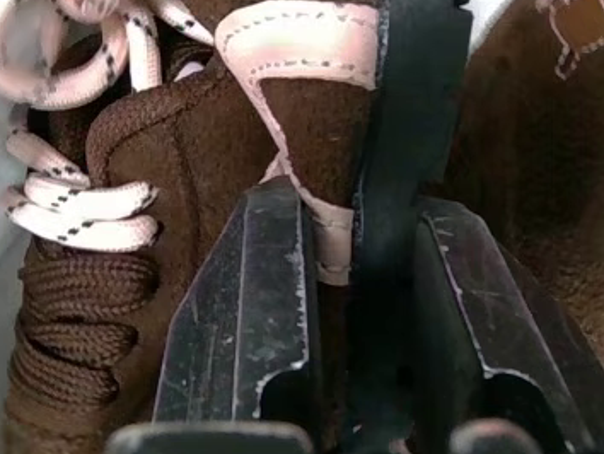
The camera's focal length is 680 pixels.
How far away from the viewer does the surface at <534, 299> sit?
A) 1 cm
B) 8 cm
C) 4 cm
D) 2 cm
B
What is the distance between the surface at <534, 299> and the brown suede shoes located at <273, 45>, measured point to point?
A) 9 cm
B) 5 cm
B
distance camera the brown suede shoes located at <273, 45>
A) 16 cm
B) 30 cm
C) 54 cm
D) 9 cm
D
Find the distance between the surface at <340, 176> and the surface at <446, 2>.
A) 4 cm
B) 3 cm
B
